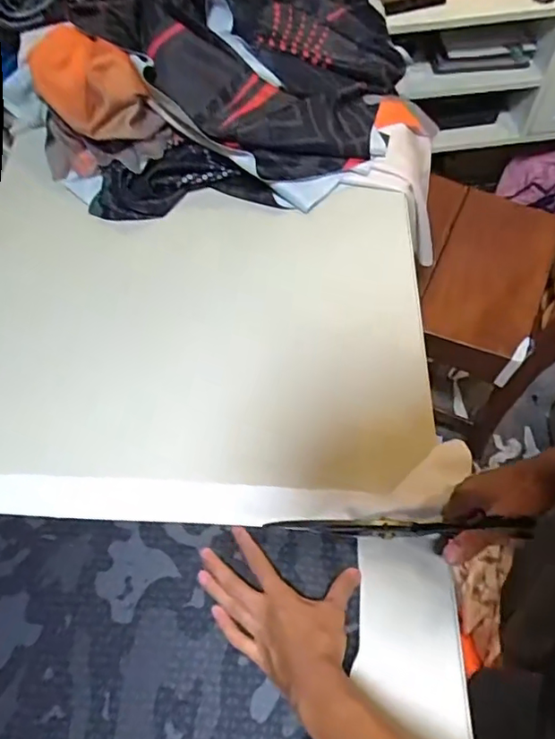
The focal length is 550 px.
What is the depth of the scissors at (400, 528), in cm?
52.1
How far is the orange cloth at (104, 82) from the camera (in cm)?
75.0
